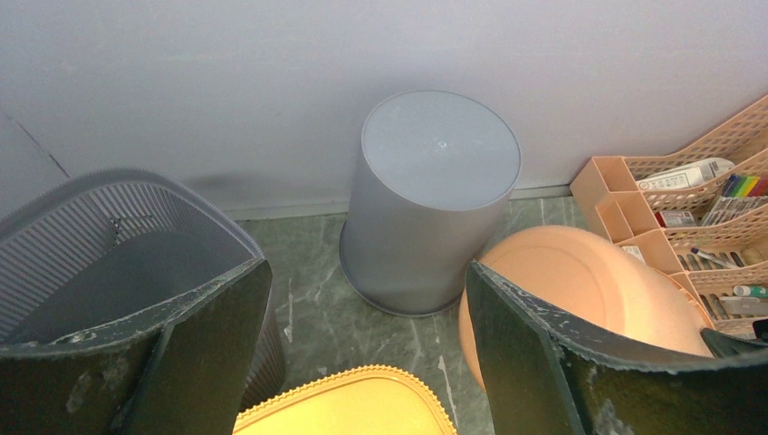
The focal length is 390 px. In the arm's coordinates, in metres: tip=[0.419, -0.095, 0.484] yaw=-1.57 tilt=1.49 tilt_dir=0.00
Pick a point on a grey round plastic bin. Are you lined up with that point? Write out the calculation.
Grey round plastic bin: at (438, 163)
Spot straight below the gripper: (355, 374)
Error right in the picture ≈ 0.084 m
Error up in the picture ≈ 0.239 m
Picture right, in the arm's axes = (cos(yaw), sin(yaw)) = (cos(-1.57), sin(-1.57)) = (0.001, -1.000)
Picture up, in the arm's axes = (-sin(yaw), cos(yaw)) = (1.000, 0.001)
Move = error right × picture right + error up × picture up = 0.084 × (0.001, -1.000) + 0.239 × (1.000, 0.001) = (0.239, -0.084) m
Goal = tip + move = (0.419, -0.095) + (0.239, -0.084) = (0.658, -0.179) m
Length of the move = √(0.239² + (-0.084)²) = 0.253 m
Lined up (within 0.02 m)? 0.253 ≥ 0.02, so no
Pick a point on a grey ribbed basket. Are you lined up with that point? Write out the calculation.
Grey ribbed basket: at (119, 240)
Spot straight below the gripper: (355, 374)
Error right in the picture ≈ -0.272 m
Error up in the picture ≈ 0.154 m
Picture right, in the arm's axes = (cos(yaw), sin(yaw)) = (cos(-1.57), sin(-1.57)) = (0.001, -1.000)
Picture up, in the arm's axes = (-sin(yaw), cos(yaw)) = (1.000, 0.001)
Move = error right × picture right + error up × picture up = -0.272 × (0.001, -1.000) + 0.154 × (1.000, 0.001) = (0.154, 0.272) m
Goal = tip + move = (0.419, -0.095) + (0.154, 0.272) = (0.573, 0.177) m
Length of the move = √(0.154² + 0.272²) = 0.313 m
Lined up (within 0.02 m)? 0.313 ≥ 0.02, so no
